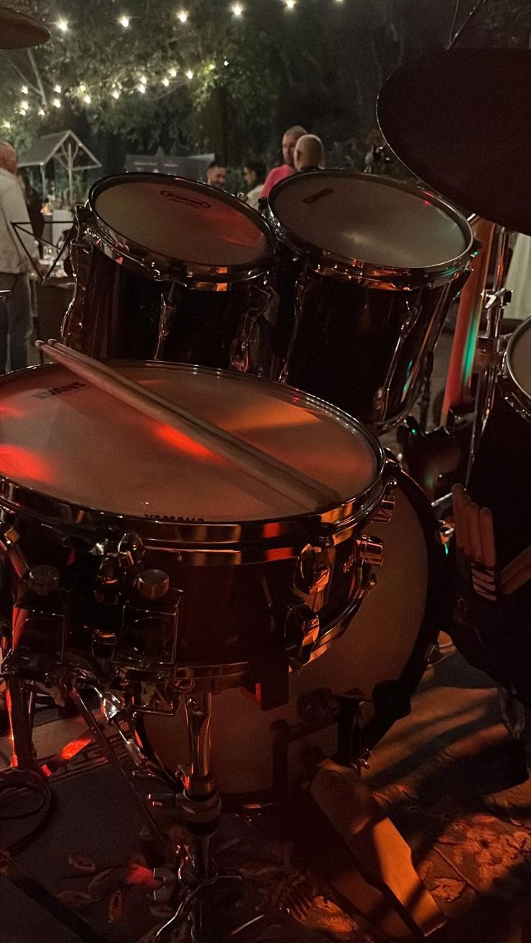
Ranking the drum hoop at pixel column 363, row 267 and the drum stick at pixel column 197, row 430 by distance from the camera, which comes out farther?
drum hoop
